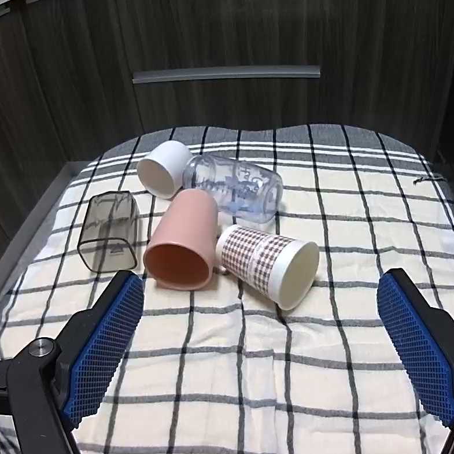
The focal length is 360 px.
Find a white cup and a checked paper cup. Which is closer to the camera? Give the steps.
White cup: pixel (162, 166), depth ≈ 46.9 cm
Checked paper cup: pixel (278, 266), depth ≈ 32.6 cm
Comparison: 32.6 < 46.9
Answer: checked paper cup
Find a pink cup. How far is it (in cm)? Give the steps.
Position in the image: (178, 258)
Endpoints: (174, 289), (190, 189)
Size in pixels = √((190 − 174)² + (289 − 189)²) = 101 px
Actual size ≈ 12.0 cm
Depth = focal length × actual size / size in pixels = 360 × 12.0 / 101 = 42.8 cm
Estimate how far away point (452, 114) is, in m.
0.947
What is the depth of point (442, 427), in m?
0.229
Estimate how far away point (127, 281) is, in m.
0.105
